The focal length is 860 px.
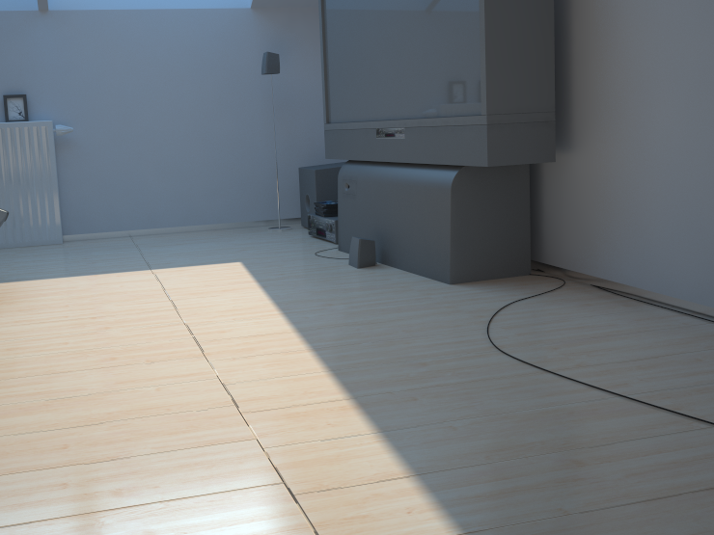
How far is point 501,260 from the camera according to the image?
3680 millimetres

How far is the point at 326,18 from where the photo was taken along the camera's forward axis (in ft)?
15.3

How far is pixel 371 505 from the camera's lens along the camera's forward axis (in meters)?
1.56

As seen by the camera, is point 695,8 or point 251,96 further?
point 251,96

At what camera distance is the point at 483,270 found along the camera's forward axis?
12.0 ft

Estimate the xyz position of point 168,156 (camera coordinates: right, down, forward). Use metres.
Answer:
(-1.28, -0.75, 5.71)

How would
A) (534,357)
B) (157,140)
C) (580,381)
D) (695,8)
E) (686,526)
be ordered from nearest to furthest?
(686,526) → (580,381) → (534,357) → (695,8) → (157,140)

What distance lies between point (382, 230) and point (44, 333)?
175 centimetres

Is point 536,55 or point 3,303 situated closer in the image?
point 536,55

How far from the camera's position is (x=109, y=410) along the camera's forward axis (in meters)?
2.12

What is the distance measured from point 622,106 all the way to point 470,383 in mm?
1435

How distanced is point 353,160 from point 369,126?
1.16 ft

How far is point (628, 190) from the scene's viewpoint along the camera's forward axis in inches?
125

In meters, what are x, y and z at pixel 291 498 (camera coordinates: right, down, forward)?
(-0.12, 0.43, 1.59)

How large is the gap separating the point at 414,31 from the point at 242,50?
2.31 meters

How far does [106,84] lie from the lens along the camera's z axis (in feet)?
18.1

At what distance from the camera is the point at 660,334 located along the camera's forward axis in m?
2.68

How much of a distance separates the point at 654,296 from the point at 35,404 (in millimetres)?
2112

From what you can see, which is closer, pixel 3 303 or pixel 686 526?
pixel 686 526

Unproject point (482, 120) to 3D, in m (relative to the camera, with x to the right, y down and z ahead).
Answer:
(0.48, -0.57, 3.31)

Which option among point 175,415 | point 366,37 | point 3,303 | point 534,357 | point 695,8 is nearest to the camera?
point 175,415

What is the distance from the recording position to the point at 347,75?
447 centimetres

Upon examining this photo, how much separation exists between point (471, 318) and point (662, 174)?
0.82 metres
